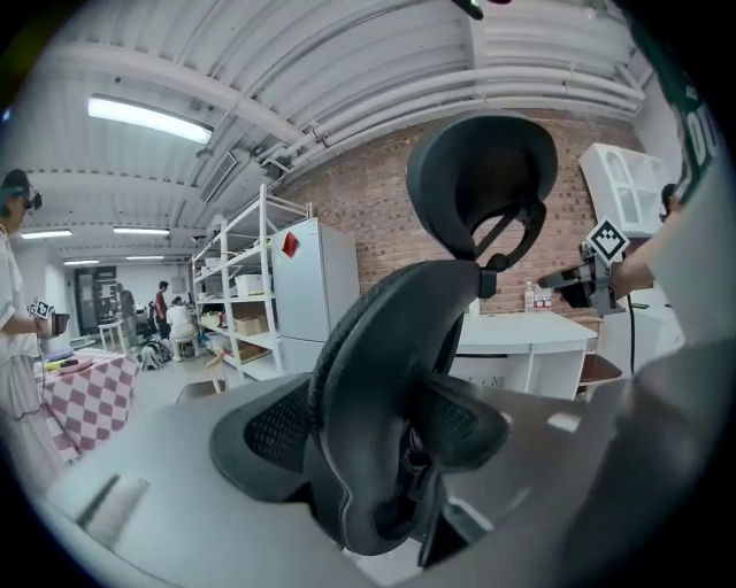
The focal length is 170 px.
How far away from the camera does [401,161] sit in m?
1.386

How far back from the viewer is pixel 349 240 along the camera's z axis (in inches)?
58.60

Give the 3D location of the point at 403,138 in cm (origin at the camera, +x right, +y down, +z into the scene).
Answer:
(37.5, -147.7, 135.0)

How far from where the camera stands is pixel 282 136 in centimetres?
140.5

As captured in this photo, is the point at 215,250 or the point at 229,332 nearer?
the point at 229,332

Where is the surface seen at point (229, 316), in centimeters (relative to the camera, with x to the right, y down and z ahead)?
(-165.8, 32.9, 180.9)

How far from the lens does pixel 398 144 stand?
1.379 metres

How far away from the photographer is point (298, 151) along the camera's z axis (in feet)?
5.371

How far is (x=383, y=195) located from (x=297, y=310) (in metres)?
1.268

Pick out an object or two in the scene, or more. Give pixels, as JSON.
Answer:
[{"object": "person", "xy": [15, 298]}, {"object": "chair", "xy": [380, 380]}]

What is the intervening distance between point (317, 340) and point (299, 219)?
4.745 feet

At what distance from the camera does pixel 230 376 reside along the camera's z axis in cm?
188.7

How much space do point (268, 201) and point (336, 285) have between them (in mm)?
1022

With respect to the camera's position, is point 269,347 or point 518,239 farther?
point 269,347

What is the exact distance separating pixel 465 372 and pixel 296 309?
4.638 ft

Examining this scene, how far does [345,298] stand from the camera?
1.392 meters

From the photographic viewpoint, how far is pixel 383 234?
1538 mm

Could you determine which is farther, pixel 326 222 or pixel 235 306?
pixel 235 306
